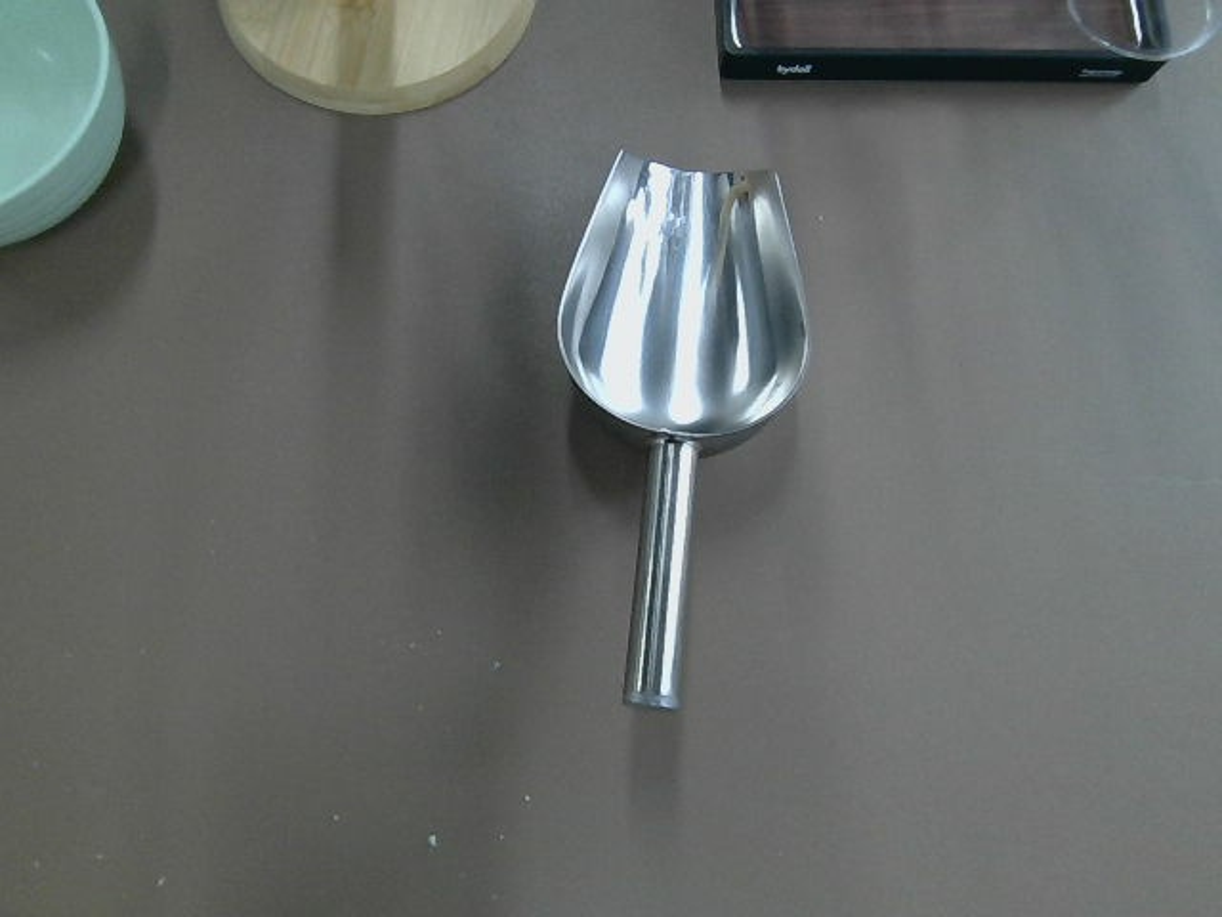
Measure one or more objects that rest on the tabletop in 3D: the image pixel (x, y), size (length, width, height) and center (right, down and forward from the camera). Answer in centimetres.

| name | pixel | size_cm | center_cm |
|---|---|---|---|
| metal scoop | [682, 310] | [21.9, 9.0, 5.4] | [2.4, -2.0, 33.7] |

